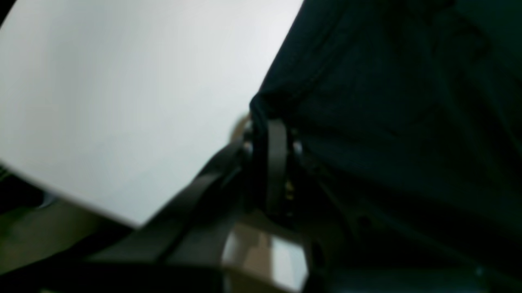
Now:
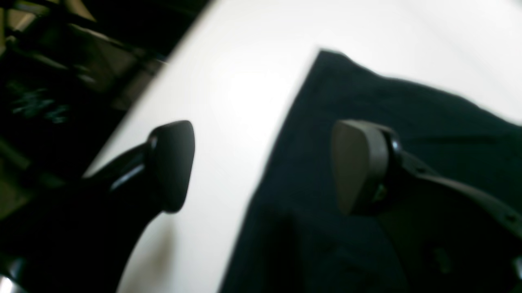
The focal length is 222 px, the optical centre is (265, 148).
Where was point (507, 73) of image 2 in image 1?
out of view
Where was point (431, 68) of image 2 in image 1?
out of view
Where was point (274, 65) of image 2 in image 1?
out of view
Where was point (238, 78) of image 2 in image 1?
out of view
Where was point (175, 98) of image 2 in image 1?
out of view
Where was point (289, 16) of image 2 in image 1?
out of view
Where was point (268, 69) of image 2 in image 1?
out of view
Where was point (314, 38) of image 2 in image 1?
out of view
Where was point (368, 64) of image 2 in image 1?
out of view
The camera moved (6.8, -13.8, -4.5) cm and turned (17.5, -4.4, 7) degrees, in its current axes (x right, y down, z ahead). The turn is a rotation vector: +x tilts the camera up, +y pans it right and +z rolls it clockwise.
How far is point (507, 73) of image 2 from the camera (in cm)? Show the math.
In image 1: out of view, so can't triangulate
Estimated depth ≈ 26.6 cm
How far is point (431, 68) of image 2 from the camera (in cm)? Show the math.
In image 1: out of view, so can't triangulate
Estimated depth ≈ 27.4 cm
